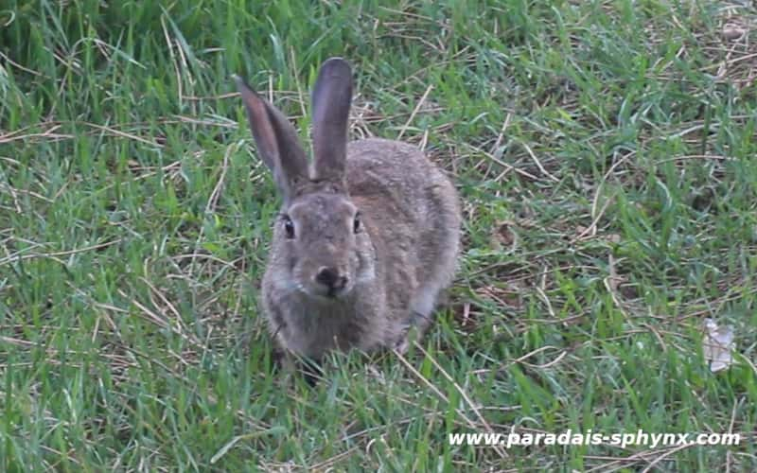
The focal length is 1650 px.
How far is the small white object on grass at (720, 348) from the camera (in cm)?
480.5
